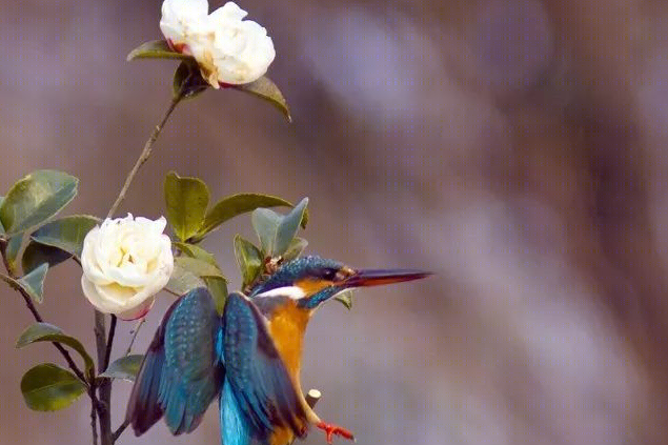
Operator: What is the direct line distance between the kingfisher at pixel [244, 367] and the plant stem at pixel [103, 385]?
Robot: 0.094 m
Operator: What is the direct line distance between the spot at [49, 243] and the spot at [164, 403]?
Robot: 0.099 m
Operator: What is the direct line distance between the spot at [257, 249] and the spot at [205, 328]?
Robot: 0.080 m
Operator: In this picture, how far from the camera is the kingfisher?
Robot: 0.651 m
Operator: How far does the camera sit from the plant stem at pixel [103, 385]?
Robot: 0.716 m
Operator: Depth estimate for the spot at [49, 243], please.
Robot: 0.704 m
